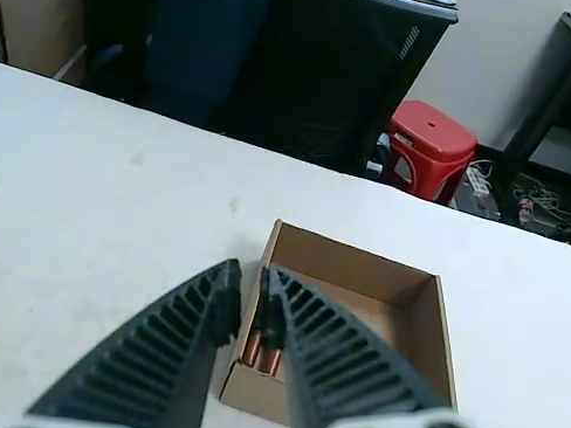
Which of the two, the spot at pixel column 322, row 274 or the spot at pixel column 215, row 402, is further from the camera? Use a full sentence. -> For the spot at pixel column 322, row 274 versus the spot at pixel column 215, row 402, the deeper object is the spot at pixel column 322, row 274.
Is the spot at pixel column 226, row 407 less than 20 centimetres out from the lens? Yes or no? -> no
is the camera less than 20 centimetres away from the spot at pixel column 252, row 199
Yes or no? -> no
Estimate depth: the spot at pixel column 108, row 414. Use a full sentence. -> By my estimate, the spot at pixel column 108, row 414 is 8.5 centimetres from the camera.
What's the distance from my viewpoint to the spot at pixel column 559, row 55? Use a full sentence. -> The scene depth at the spot at pixel column 559, row 55 is 233.2 centimetres.
